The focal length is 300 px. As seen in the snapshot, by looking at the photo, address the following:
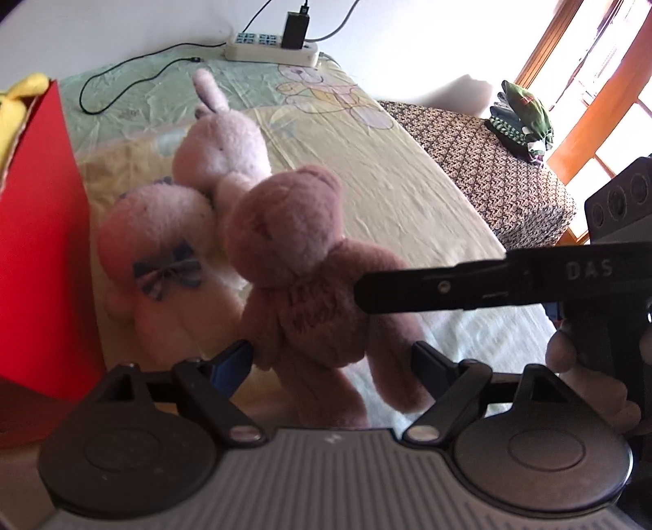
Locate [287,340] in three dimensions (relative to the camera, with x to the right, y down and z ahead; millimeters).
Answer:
(-21, 31, 130)

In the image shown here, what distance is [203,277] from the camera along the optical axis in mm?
155

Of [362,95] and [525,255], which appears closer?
[525,255]

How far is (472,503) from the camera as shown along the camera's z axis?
38 mm

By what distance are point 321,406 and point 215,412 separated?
77 mm

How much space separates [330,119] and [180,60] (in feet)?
1.00

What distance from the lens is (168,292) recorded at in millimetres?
147

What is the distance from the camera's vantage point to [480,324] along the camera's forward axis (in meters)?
0.25

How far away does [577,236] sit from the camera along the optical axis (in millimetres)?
1056

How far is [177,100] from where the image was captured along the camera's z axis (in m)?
0.31

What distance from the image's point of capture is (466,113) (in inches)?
38.70

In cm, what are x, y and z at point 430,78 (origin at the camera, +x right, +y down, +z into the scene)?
(29.3, -59.7, 77.1)

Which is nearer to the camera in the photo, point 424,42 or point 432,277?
point 432,277

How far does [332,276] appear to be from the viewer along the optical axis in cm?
13.0

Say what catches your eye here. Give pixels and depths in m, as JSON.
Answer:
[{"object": "brown teddy", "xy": [302, 261], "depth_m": 0.128}]

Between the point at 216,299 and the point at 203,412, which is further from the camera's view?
the point at 216,299

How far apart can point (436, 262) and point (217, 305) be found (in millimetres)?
200

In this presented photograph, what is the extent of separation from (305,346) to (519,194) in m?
0.80
